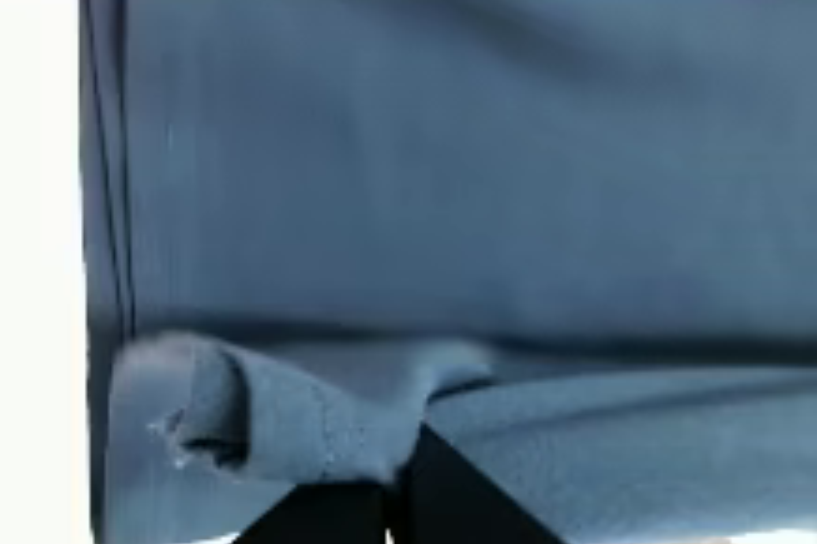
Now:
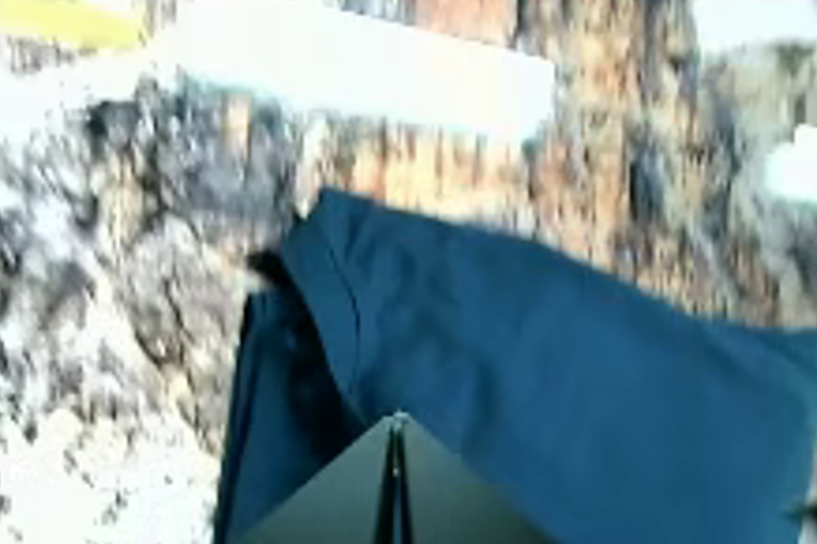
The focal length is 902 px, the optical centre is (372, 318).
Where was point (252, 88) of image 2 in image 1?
out of view
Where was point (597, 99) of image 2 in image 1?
out of view
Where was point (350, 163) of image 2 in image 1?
out of view
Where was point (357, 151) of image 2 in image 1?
out of view
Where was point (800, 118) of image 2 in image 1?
out of view
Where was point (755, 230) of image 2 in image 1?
out of view
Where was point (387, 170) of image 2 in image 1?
out of view
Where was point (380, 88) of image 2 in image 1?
out of view
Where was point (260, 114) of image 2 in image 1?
out of view
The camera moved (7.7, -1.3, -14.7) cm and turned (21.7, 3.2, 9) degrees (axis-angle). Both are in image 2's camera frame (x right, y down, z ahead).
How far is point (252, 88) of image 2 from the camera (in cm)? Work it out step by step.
Same point in image 1: out of view, so can't triangulate
Estimated depth ≈ 40.0 cm
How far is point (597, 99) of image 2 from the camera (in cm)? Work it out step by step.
Same point in image 1: out of view, so can't triangulate
Estimated depth ≈ 46.5 cm
